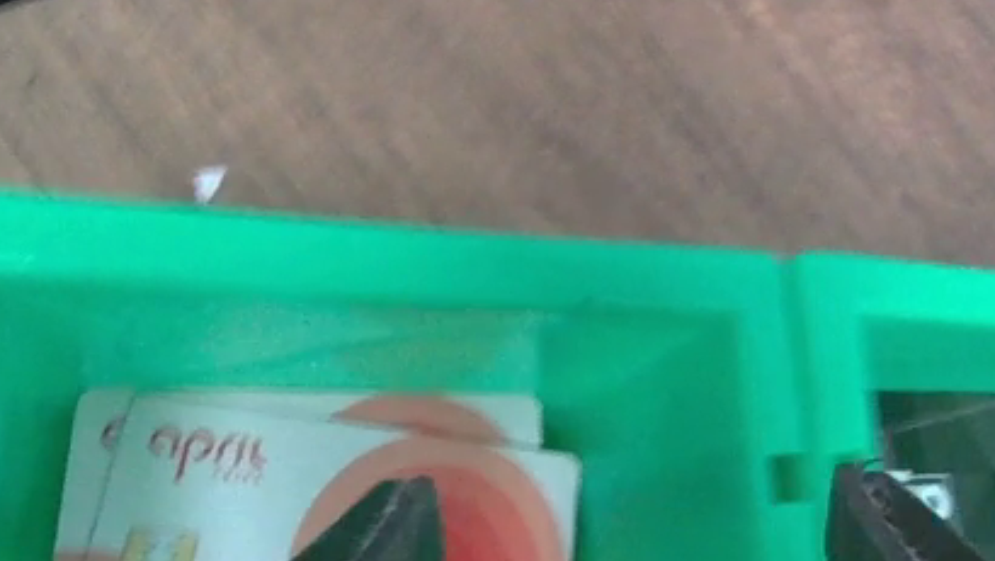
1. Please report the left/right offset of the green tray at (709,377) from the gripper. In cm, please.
right by 1.2 cm
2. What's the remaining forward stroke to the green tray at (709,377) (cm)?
about 5.2 cm
